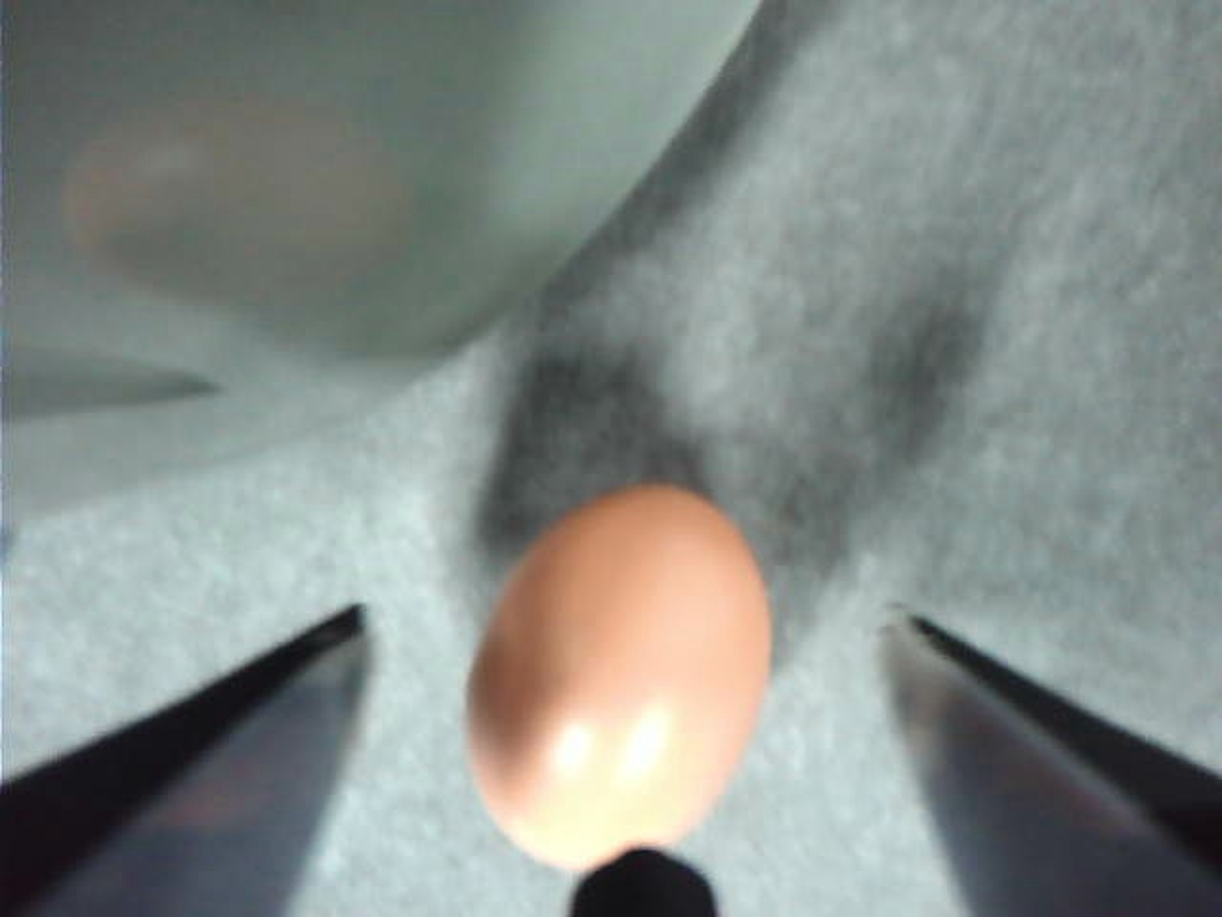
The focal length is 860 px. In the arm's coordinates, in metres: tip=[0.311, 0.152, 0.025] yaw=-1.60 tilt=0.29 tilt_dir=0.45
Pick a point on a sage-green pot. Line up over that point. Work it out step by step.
Sage-green pot: pixel (346, 172)
Spot straight below the gripper: (625, 622)
Gap right in the picture ≈ -0.008 m
Gap up in the picture ≈ 0.052 m
Picture right, in the arm's axes = (cos(yaw), sin(yaw)) = (cos(-1.60), sin(-1.60)) = (-0.029, -1.000)
Picture up, in the arm's axes = (-sin(yaw), cos(yaw)) = (1.000, -0.029)
Move = gap right · picture right + gap up · picture up = -0.008 · (-0.029, -1.000) + 0.052 · (1.000, -0.029) = (0.052, 0.006) m
Target = tip + move = (0.311, 0.152) + (0.052, 0.006) = (0.363, 0.158) m
Length of the move = √(0.052² + 0.006²) = 0.052 m
Already lined up (within 0.02 m)? 0.052 ≥ 0.02, so no
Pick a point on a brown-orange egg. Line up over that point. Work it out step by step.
Brown-orange egg: pixel (621, 673)
Spot straight below the gripper: (625, 622)
Gap right in the picture ≈ 0.002 m
Gap up in the picture ≈ -0.001 m
Picture right, in the arm's axes = (cos(yaw), sin(yaw)) = (cos(-1.60), sin(-1.60)) = (-0.029, -1.000)
Picture up, in the arm's axes = (-sin(yaw), cos(yaw)) = (1.000, -0.029)
Move = gap right · picture right + gap up · picture up = 0.002 · (-0.029, -1.000) + (-0.001) · (1.000, -0.029) = (-0.001, -0.002) m
Target = tip + move = (0.311, 0.152) + (-0.001, -0.002) = (0.310, 0.150) m
Length of the move = √((-0.001)² + (-0.002)²) = 0.002 m
Already lined up (within 0.02 m)? 0.002 < 0.02, so yes
